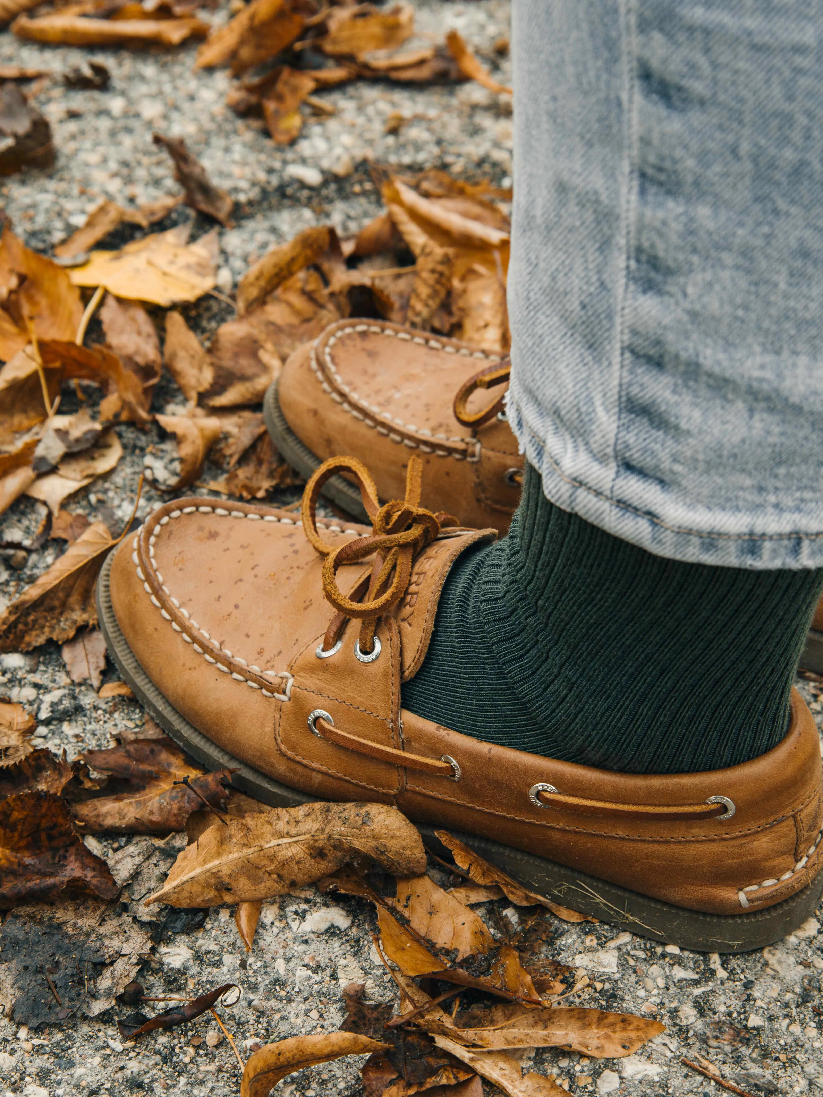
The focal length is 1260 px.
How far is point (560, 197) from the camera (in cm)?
30.7
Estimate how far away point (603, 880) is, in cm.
41.3
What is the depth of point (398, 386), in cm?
52.1
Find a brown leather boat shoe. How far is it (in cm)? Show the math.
Position in the image: (399, 417)
Edge pixels: (281, 373), (522, 463)
Span in pixels = √((522 − 281)² + (463 − 373)²) = 257 px
Actual span ≈ 10.5 cm
Depth = focal length × actual span / span in pixels = 1260 × 10.5 / 257 = 51.5 cm
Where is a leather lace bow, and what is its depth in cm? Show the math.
Position in the image: (380, 544)
Edge pixels: (360, 650), (413, 456)
Span in pixels = √((413 − 360)² + (650 − 456)²) = 201 px
Actual span ≈ 6.6 cm
Depth = focal length × actual span / span in pixels = 1260 × 6.6 / 201 = 41.4 cm
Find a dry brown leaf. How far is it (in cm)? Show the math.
Position in the image: (289, 853)
Edge pixels: (146, 901), (414, 828)
Span in pixels = √((414 − 146)² + (901 − 828)²) = 278 px
Actual span ≈ 9.1 cm
Depth = focal length × actual span / span in pixels = 1260 × 9.1 / 278 = 41.2 cm
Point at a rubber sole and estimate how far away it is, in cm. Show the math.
Position in the image: (307, 457)
Edge pixels: (263, 397), (367, 523)
Span in pixels = √((367 − 263)² + (523 − 397)²) = 163 px
Actual span ≈ 7.0 cm
Depth = focal length × actual span / span in pixels = 1260 × 7.0 / 163 = 54.1 cm
